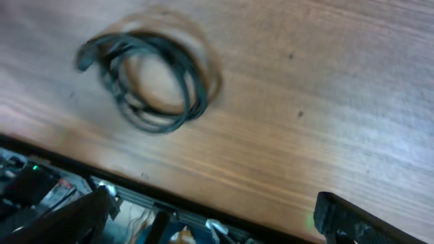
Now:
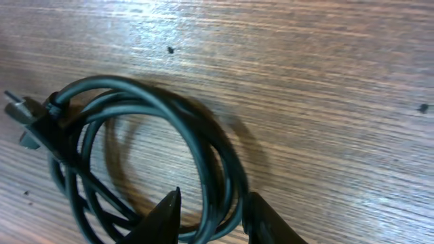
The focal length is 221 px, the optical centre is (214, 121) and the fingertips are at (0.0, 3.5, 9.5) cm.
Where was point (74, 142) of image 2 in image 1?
[111, 66]
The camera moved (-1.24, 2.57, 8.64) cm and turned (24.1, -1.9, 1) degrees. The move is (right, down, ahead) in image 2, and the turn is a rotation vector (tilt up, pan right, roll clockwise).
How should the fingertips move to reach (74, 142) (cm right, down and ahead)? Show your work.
Match in image 1: (111, 66)
Lens distortion: small
Corrected for the turn = (111, 66) rotated by (-24.1, 1.9, -1) degrees = (121, 162)
Disparity in x = 121 - 74 = 47 px
Pixels from centre = 121 - 214 = -93 px
Depth = (focal length * move right - pixels from centre * move ahead) / disparity = (221 * (-1.24) - (-93) * 8.64) / 47 = (-274.04 - (-803.52)) / 47 = 529.48 / 47 = 11.3 cm
Right of the camera = (x - centre x) * depth / focal length = (74 - 214) * 11.3 / 221 = -7.2 cm
Down from the camera = (y - centre y) * depth / focal length = (142 - 121) * 11.3 / 221 = 1.1 cm
From the fingertips = (right, down, depth) - fingertips = (-7.2, 1.1, 11.3) - (0.0, 3.5, 9.5) = (-7.2, -2.4, 1.8) cm
If I closed now, would that point be between the fingertips? no
